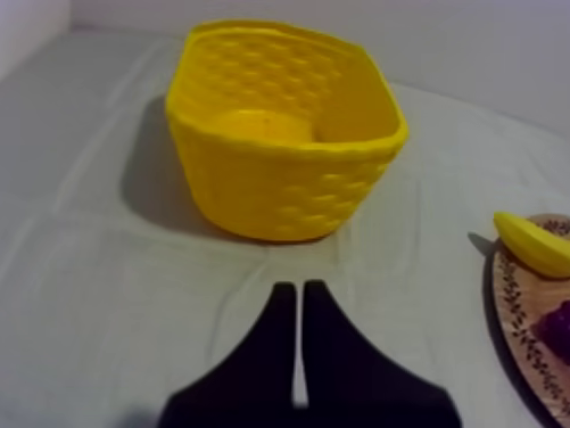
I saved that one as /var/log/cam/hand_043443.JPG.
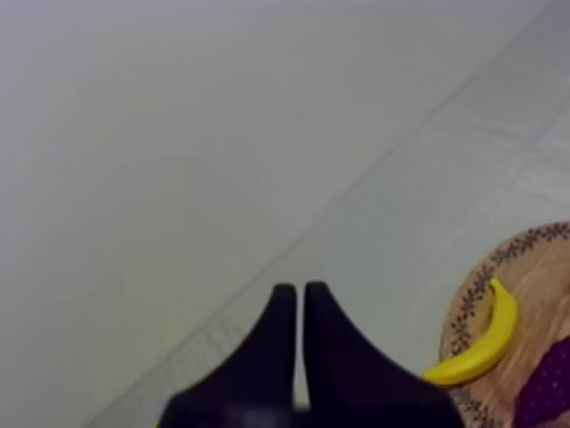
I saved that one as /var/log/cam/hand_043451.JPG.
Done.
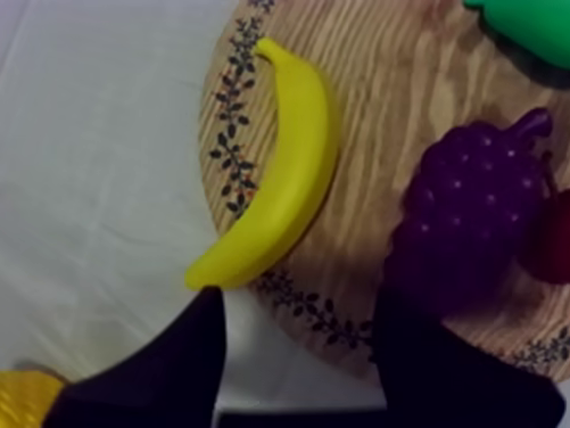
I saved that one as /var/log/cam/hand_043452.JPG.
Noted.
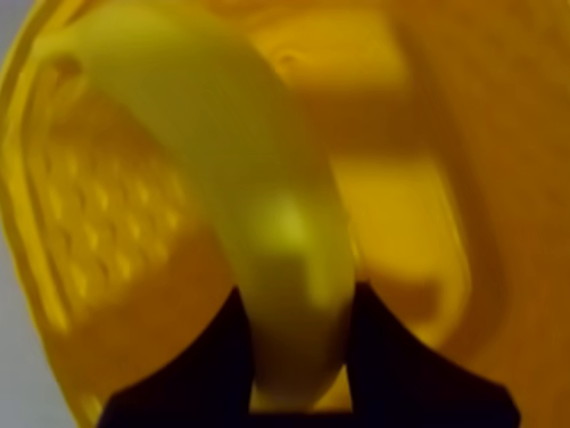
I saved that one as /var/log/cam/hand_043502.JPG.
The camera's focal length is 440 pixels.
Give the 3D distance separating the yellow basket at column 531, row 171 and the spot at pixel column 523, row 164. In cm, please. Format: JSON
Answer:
{"estimate_cm": 0.6}
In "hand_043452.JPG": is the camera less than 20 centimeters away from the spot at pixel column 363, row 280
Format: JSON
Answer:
{"estimate": false}
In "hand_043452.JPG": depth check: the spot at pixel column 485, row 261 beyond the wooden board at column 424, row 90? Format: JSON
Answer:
{"estimate": false}
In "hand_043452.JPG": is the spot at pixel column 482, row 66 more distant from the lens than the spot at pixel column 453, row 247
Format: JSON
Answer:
{"estimate": true}
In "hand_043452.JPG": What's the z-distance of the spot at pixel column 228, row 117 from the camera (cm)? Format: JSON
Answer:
{"estimate_cm": 27.6}
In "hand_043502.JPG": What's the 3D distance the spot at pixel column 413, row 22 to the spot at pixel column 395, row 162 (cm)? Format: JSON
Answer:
{"estimate_cm": 7.2}
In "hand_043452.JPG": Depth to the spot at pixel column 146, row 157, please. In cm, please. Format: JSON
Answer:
{"estimate_cm": 31.4}
